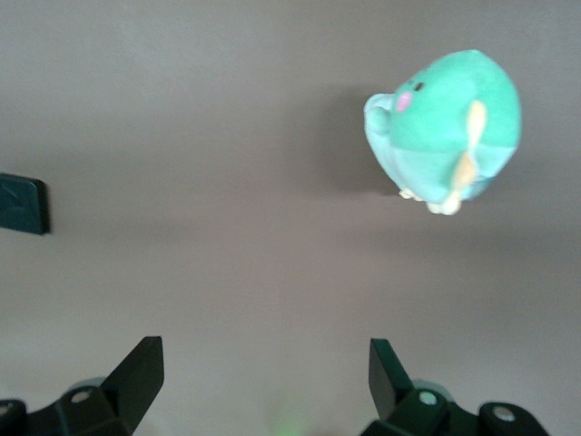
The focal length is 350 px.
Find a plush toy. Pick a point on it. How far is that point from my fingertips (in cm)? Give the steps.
Where the fingertips would meet: at (269, 347), depth ≈ 16.4 cm
Plush toy: at (442, 135), depth ≈ 27.0 cm
Ahead = object depth - fingertip depth = 27.0 - 16.4 = 10.6 cm
Right of the fingertips ≈ 12.6 cm
Down from the fingertips ≈ -12.4 cm
Total distance = √(ahead² + right² + down²) = √(10.6² + 12.6² + (-12.4)²) = 20.6 cm
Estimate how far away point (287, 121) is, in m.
0.447
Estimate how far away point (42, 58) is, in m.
0.449
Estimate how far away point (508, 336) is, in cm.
52.1
